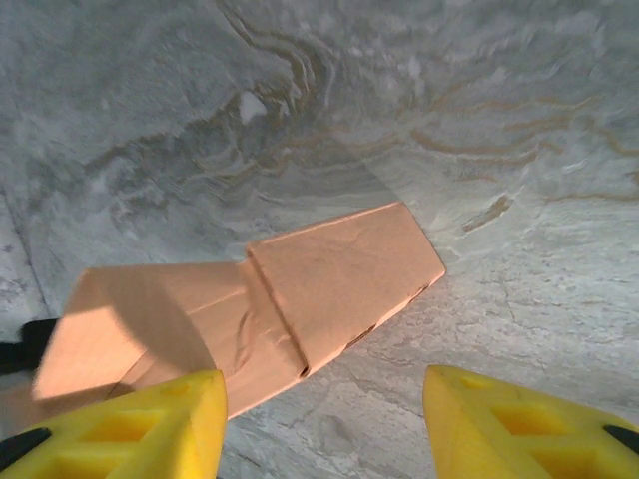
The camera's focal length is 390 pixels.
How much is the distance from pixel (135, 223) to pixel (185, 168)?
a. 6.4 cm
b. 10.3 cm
b
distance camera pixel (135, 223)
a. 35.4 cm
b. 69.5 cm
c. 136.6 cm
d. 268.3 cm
a
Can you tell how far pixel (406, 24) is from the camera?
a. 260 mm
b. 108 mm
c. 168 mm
c
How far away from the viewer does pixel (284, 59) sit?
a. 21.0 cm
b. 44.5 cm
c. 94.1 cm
a
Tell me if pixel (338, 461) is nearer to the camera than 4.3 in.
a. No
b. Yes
a
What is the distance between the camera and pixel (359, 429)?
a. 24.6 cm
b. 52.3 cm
a
